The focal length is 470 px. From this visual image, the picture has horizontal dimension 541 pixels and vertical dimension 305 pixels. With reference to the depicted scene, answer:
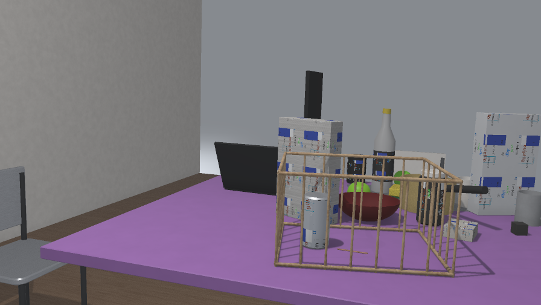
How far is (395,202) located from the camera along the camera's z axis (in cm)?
138.9

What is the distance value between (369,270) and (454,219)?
423 millimetres

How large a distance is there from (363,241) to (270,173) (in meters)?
0.492

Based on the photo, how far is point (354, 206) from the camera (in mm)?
952

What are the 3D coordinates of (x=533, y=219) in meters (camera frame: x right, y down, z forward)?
(0.745, 0.191, 1.342)

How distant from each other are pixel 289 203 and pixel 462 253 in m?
0.477

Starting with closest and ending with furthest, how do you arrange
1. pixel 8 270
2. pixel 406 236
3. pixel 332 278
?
pixel 332 278, pixel 406 236, pixel 8 270

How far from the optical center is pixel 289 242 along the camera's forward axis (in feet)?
3.736

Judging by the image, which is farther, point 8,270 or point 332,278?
point 8,270

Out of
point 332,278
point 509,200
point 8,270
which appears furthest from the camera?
point 8,270

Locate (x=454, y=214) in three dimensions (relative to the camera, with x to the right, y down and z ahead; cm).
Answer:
(56.2, 18.9, 144.8)

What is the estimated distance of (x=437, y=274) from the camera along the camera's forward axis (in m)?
0.956

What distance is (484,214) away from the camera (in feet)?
4.738

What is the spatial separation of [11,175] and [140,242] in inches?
65.06

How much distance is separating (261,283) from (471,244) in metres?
0.584

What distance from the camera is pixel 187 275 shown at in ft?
3.085

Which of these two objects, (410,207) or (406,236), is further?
(410,207)

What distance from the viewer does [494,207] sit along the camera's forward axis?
144.6 centimetres

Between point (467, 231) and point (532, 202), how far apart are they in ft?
0.960

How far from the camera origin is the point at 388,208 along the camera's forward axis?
129.3 centimetres

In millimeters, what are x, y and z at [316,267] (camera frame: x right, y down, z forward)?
(95, 237, 974)

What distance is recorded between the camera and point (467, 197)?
152.3 cm

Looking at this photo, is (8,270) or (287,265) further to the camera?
(8,270)
